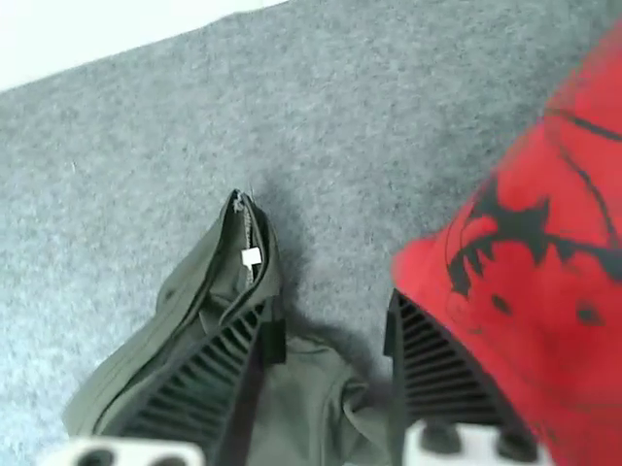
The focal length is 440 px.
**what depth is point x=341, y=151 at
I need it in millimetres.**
In camera coordinates, point x=341, y=151 has a depth of 361 millimetres.

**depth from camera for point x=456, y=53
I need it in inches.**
In this image, the depth of point x=456, y=53 is roughly 14.2 inches.

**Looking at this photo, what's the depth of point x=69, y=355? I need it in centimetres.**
Seen from the camera, point x=69, y=355 lies at a depth of 36.9 centimetres.

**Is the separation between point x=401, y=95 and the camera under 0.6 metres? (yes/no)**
yes

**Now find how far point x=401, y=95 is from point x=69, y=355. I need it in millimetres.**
As the crow flies, point x=69, y=355 to point x=401, y=95 is 352 millimetres.

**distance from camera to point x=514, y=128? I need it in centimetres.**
From the viewpoint of this photo, point x=514, y=128 is 33.4 centimetres away.

